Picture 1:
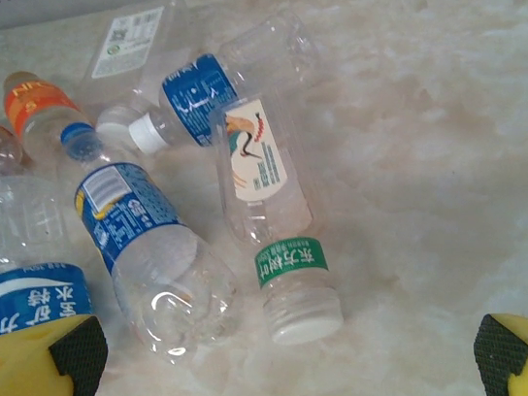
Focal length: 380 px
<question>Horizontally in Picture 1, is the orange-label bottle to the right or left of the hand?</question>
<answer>left</answer>
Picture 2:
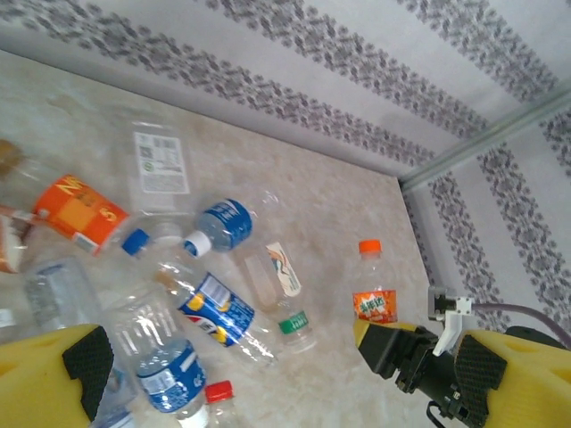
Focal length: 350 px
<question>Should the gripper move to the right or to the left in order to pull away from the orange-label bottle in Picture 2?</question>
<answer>right</answer>
